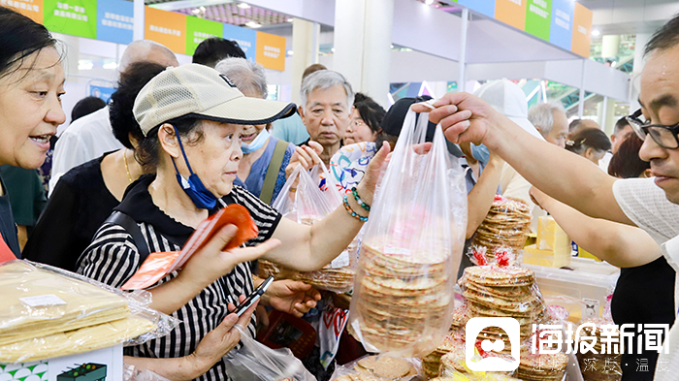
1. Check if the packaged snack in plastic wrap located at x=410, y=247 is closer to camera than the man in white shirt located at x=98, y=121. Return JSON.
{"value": true}
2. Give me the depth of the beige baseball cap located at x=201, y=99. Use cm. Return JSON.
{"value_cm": 140.5}
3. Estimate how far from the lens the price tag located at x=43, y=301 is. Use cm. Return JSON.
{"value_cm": 103.5}
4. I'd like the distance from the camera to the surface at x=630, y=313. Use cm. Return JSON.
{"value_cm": 163.3}
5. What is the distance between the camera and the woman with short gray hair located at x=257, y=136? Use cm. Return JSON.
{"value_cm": 210.7}
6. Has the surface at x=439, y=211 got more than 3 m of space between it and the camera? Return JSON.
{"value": false}
